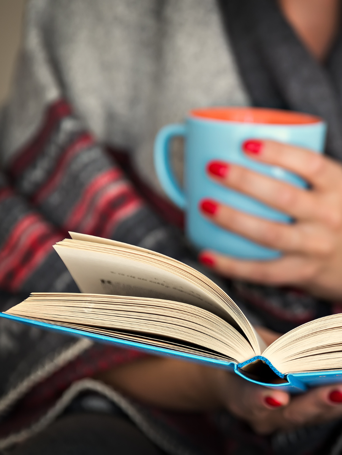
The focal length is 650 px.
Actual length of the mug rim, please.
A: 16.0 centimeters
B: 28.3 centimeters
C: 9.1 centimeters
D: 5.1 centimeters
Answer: C
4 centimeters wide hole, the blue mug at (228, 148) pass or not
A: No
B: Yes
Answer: A
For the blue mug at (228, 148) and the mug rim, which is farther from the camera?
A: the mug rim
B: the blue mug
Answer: A
